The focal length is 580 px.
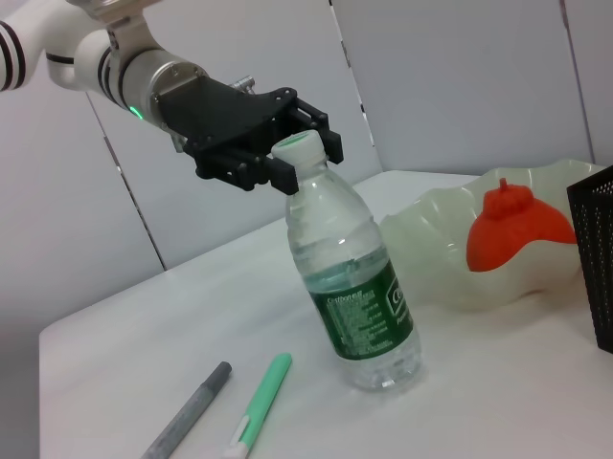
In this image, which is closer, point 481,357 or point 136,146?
point 481,357

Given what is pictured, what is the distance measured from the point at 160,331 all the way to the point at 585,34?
0.54 meters

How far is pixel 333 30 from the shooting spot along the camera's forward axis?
924 millimetres

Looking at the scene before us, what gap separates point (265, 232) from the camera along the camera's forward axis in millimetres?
881

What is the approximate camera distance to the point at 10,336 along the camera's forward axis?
0.80m

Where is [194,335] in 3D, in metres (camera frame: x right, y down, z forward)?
(-0.122, 0.108, 0.600)

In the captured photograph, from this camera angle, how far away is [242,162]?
366 mm

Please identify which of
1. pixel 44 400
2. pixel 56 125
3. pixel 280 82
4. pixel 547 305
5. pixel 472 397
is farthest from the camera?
pixel 280 82

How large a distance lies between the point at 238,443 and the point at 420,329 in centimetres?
16.5

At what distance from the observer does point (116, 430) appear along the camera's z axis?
471 millimetres

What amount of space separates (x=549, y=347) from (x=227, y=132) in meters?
0.26

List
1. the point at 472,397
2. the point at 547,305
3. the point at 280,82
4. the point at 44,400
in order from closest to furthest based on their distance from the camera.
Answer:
the point at 472,397 < the point at 547,305 < the point at 44,400 < the point at 280,82

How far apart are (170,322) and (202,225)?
0.26 meters

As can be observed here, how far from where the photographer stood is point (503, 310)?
0.45 m

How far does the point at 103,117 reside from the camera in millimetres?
804

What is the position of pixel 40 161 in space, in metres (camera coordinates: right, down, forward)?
(-0.363, -0.093, 0.780)

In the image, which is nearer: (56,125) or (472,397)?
(472,397)

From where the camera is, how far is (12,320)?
0.80 meters

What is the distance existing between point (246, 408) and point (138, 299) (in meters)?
0.40

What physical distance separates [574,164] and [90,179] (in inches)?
24.15

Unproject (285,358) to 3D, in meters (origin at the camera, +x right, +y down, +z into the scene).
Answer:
(-0.022, 0.104, 0.475)

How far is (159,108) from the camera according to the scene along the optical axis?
0.42 metres
